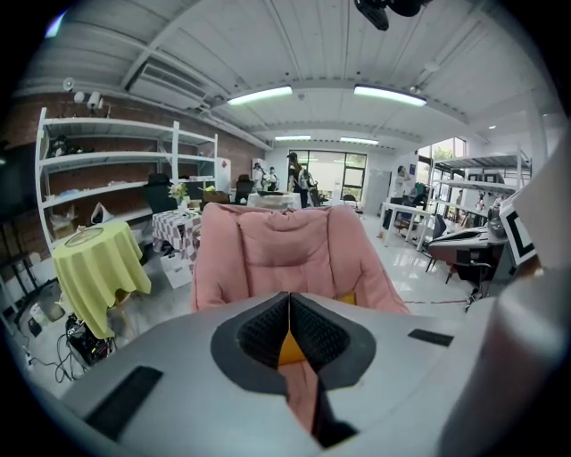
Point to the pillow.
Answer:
[287, 349]

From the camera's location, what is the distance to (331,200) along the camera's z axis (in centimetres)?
503.2

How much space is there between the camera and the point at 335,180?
15.752 ft

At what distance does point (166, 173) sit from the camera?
6.470 feet

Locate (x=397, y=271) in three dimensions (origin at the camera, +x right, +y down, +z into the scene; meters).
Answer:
(1.475, 0.606, 1.460)

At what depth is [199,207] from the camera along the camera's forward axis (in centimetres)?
128.9

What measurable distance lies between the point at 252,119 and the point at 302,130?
1583 mm

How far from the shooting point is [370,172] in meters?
4.45

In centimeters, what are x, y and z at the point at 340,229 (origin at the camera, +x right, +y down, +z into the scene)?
(22.5, 1.4, 54.7)

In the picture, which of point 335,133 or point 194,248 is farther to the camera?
point 335,133

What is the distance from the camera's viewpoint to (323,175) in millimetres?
4866

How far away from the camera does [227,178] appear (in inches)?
117.00

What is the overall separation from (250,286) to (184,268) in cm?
105.0

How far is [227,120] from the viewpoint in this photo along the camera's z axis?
3043mm

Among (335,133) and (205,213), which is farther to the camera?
(335,133)

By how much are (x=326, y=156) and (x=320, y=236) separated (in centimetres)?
506.6

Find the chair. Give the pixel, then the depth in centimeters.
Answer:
(281, 249), 48.0 centimeters

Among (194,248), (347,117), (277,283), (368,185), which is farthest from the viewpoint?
(368,185)

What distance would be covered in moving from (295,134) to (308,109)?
1409 millimetres
